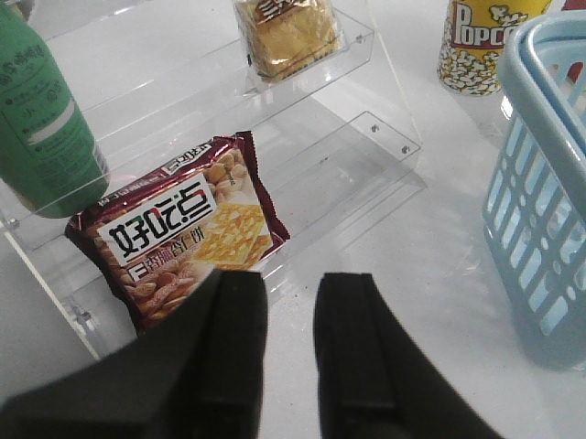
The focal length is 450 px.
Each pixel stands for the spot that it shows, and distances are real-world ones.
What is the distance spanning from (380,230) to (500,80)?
0.596 ft

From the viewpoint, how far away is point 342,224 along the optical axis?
0.44 meters

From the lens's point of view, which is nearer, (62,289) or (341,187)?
(62,289)

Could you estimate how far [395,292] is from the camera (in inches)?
15.57

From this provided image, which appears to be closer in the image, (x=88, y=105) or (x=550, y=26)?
(x=550, y=26)

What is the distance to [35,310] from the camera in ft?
1.30

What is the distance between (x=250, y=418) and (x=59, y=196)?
28.8cm

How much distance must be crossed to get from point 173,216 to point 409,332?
0.698 ft

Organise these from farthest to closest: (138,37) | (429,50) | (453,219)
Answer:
1. (138,37)
2. (429,50)
3. (453,219)

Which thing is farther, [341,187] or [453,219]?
[341,187]

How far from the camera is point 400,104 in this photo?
0.55 m

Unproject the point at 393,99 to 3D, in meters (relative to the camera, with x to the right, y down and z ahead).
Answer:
(0.124, -0.124, 0.560)

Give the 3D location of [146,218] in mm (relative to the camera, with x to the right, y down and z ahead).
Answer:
(-102, 13, 310)

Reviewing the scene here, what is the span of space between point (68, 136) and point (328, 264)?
0.24 m

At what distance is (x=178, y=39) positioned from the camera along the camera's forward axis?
0.66 meters

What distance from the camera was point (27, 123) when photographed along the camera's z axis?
0.871 ft

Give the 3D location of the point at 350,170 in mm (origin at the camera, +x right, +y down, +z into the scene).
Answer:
(61, -31, 487)

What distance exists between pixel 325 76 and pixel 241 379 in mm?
375

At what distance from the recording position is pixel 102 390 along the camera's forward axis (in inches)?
2.58

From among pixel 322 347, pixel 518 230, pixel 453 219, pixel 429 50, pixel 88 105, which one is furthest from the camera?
pixel 429 50

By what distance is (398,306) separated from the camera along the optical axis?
387mm

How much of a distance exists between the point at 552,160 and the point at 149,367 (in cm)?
25.2

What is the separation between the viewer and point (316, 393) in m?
0.35
